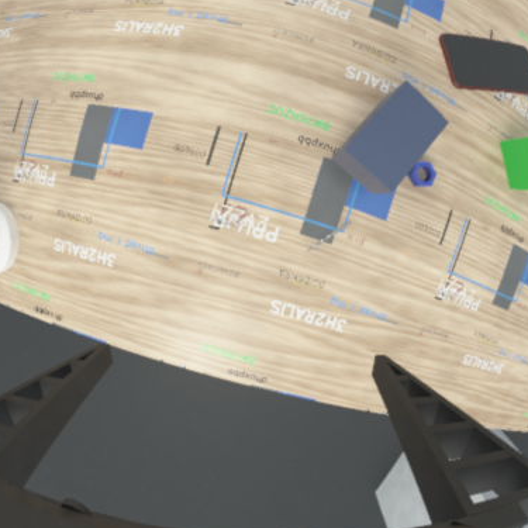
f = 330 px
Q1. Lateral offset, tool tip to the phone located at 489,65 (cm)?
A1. Right by 26.2cm

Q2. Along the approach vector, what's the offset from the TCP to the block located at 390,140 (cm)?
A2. Around 16.8cm

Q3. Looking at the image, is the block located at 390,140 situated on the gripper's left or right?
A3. Right

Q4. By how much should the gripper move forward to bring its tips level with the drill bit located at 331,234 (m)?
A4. Around 0.220m

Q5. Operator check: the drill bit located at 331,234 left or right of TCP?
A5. Right

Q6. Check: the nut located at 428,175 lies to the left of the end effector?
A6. No

